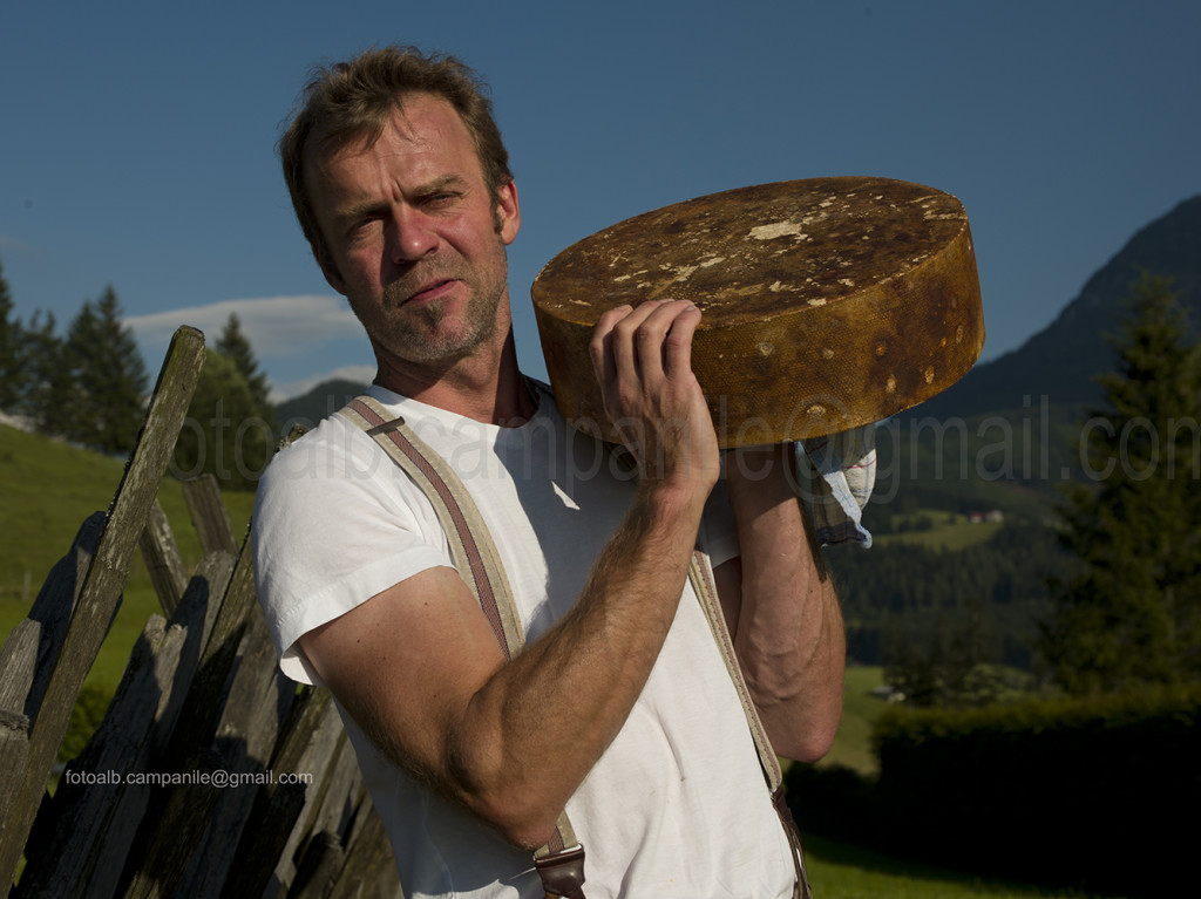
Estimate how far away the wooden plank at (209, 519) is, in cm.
376.8
